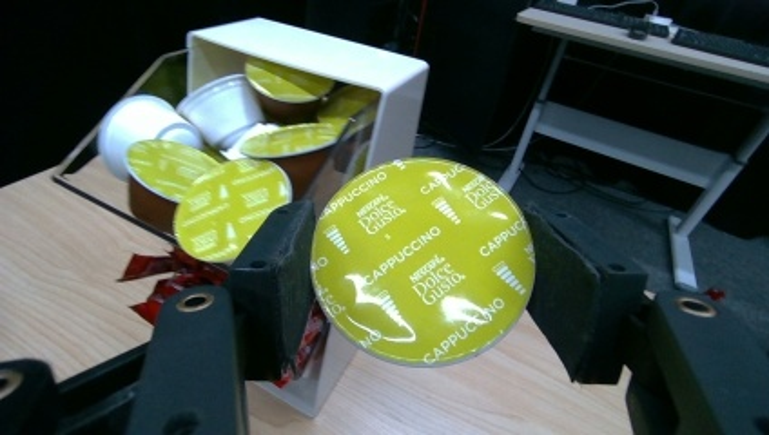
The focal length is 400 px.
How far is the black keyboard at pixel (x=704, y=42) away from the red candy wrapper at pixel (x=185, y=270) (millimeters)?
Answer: 1501 millimetres.
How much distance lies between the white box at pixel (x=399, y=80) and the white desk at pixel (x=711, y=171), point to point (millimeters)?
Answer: 1805 millimetres.
